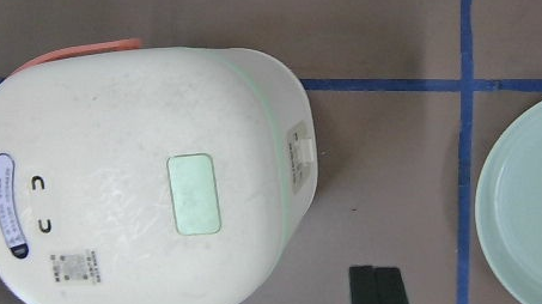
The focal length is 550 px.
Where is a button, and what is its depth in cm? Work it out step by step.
Position in the image: (190, 171)
Endpoints: (188, 154), (199, 233)
Span in pixels = sqrt((199 - 188)^2 + (233 - 154)^2) = 80 px
True span ≈ 4.5 cm
Distance = focal length * true span / span in pixels = 550 * 4.5 / 80 = 30.9 cm
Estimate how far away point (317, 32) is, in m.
0.471
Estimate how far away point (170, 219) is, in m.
0.310
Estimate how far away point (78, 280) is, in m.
0.323
